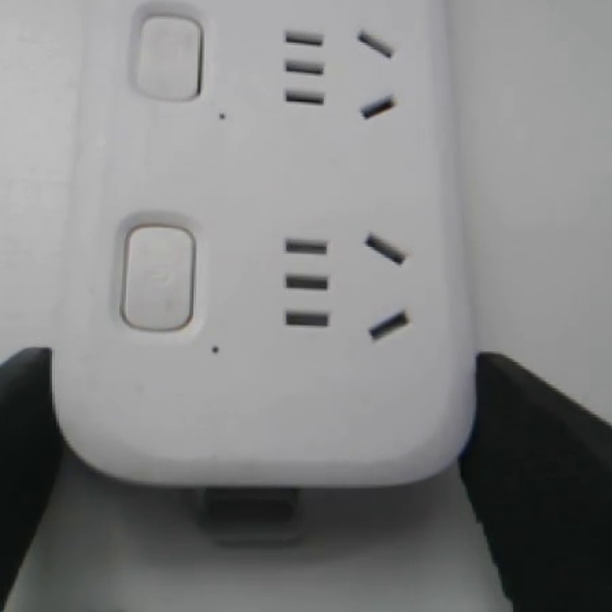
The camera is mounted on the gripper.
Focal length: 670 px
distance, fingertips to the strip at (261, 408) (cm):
2.6
